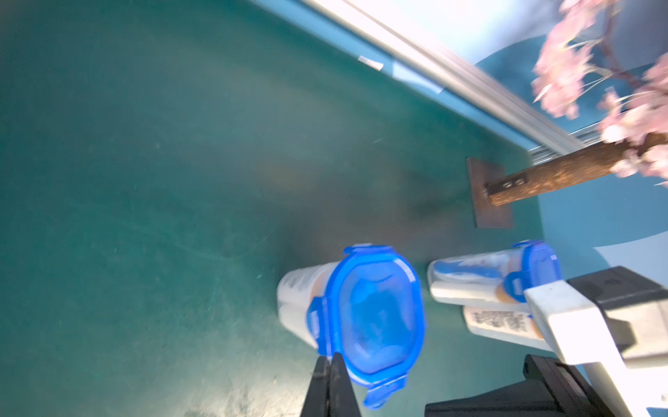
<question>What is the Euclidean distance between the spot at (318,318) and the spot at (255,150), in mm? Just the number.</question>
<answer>210</answer>
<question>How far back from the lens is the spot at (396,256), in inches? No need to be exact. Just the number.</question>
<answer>7</answer>
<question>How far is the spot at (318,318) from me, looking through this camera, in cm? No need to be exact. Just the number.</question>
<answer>14</answer>
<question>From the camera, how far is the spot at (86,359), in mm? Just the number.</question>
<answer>191</answer>
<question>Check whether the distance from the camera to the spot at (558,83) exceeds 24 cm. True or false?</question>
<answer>True.</answer>
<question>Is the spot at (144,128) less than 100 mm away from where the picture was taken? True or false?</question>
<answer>False.</answer>
